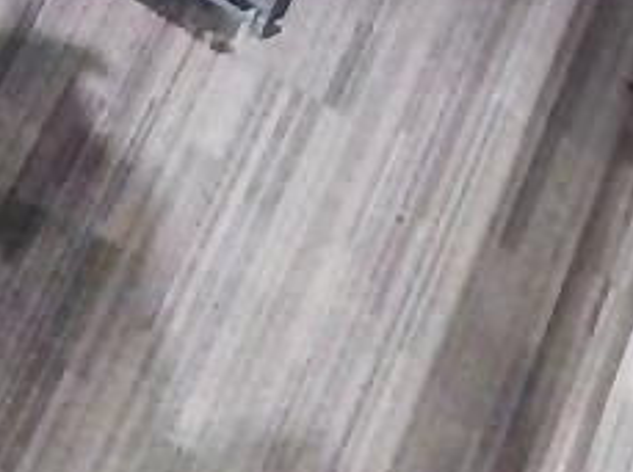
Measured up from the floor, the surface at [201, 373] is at 0 mm.
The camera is 618 mm above the floor.
